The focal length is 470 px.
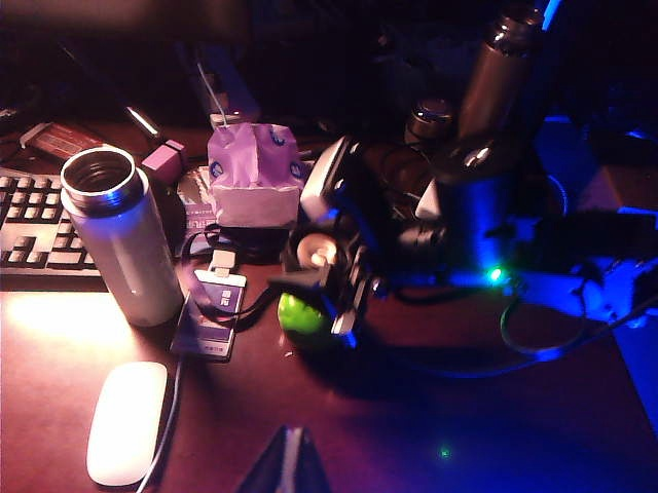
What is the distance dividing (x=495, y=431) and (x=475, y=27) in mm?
636

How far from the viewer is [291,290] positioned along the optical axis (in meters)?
0.387

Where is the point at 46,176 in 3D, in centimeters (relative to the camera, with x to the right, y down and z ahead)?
(-36.1, -8.9, 58.2)

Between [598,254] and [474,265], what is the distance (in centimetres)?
8.3

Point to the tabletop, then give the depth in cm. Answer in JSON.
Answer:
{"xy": [412, 412], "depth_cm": 47.7}

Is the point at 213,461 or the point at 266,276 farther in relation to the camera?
the point at 266,276

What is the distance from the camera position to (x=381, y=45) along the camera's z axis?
0.729 metres

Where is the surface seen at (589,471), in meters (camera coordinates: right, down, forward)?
(0.245, 0.218, 0.455)

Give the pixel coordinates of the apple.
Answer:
(301,312)

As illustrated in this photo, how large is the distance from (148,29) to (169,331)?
39.3 centimetres

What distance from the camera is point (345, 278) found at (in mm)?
375

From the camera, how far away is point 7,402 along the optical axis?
449 millimetres

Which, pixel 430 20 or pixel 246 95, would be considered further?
pixel 430 20

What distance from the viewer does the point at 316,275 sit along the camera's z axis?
0.371 meters

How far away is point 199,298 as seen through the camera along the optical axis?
20.80 inches

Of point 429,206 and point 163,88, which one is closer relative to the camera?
point 429,206

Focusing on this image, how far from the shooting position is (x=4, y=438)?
428 millimetres

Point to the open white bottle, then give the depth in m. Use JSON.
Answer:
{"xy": [117, 236], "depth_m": 0.391}

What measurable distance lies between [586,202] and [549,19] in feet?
1.145

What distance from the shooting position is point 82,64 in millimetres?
697
